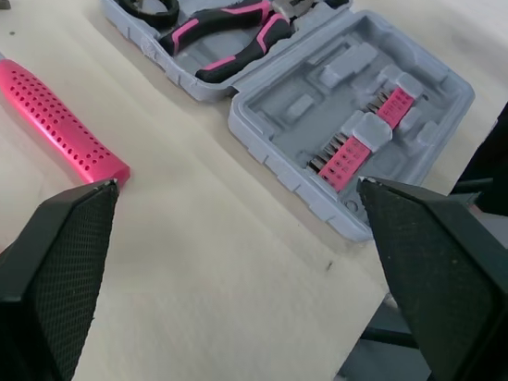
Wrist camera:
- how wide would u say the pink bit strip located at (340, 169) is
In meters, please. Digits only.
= 0.016
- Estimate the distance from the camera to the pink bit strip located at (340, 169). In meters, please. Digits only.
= 0.219
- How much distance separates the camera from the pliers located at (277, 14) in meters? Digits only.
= 0.282
